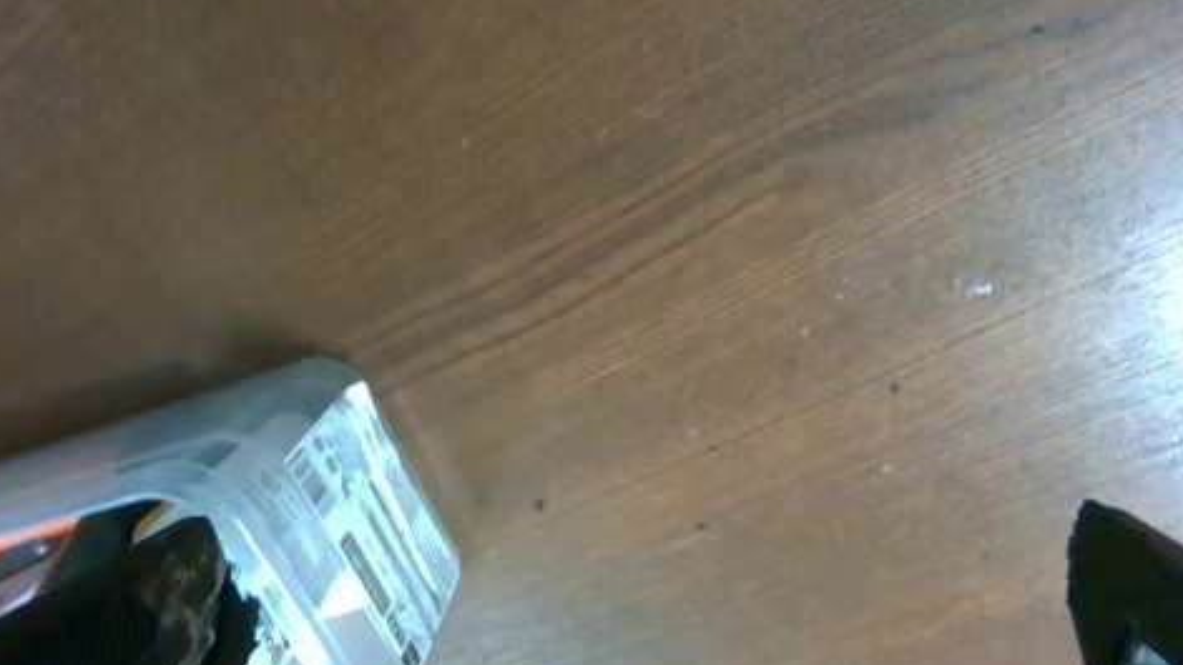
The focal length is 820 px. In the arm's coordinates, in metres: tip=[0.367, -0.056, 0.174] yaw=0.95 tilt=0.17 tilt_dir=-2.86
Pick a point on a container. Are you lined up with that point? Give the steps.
Container: pixel (267, 455)
Where the gripper would land: (694, 197)
Error right in the picture: about -0.119 m
Error up in the picture: about -0.066 m
Picture right, in the arm's axes = (cos(yaw), sin(yaw)) = (cos(0.95), sin(0.95)) = (0.582, 0.813)
Picture up, in the arm's axes = (-sin(yaw), cos(yaw)) = (-0.813, 0.582)
Move = error right * picture right + error up * picture up = -0.119 * (0.582, 0.813) + (-0.066) * (-0.813, 0.582) = (-0.016, -0.135) m
Target = tip + move = (0.367, -0.056) + (-0.016, -0.135) = (0.351, -0.191) m
Length of the move = sqrt((-0.016)^2 + (-0.135)^2) = 0.136 m
Lined up (within 0.02 m)? 0.136 >= 0.02, so no
